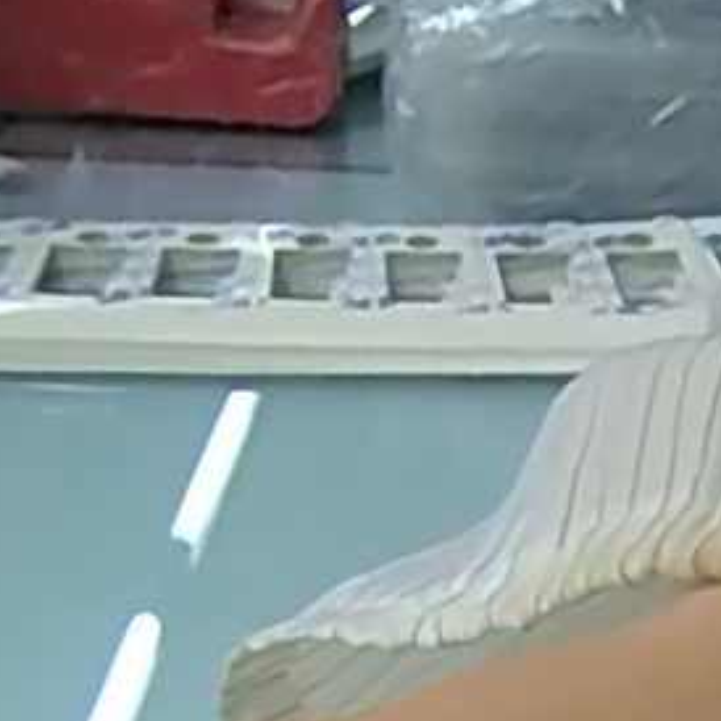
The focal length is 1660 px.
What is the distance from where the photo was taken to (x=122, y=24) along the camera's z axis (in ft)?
1.835

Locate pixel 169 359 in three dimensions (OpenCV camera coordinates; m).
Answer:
(-0.044, 0.000, 0.388)

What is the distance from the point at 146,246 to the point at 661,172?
0.459ft

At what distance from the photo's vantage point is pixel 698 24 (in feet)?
1.473

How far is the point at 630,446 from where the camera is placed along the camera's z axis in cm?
19.8

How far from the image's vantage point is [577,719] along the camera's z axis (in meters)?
0.141

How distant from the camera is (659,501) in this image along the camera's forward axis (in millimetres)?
182

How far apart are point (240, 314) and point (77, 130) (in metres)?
0.206

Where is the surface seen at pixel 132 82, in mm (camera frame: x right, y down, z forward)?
(-76, -93, 569)

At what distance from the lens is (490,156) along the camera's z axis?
0.463m

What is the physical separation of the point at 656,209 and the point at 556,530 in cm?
26.6

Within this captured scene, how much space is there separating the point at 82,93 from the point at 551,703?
464 mm

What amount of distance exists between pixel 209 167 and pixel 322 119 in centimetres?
5.3

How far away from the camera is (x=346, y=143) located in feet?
1.850

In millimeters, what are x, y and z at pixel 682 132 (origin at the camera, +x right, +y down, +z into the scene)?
(87, -61, 450)

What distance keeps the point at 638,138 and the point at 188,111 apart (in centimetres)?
18.4

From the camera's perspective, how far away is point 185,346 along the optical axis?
1.276ft

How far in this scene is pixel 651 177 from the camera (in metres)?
0.452
